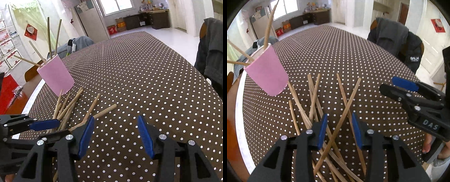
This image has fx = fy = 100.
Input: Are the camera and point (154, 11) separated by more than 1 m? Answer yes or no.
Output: yes
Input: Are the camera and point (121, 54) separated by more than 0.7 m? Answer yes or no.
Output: no
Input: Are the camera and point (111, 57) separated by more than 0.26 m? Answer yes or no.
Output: yes
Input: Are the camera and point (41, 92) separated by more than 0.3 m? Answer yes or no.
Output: yes
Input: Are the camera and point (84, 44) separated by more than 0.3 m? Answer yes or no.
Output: yes
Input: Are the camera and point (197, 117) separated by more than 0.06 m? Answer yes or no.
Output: yes
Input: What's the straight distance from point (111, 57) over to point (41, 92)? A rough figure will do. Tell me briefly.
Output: Roughly 0.34 m.
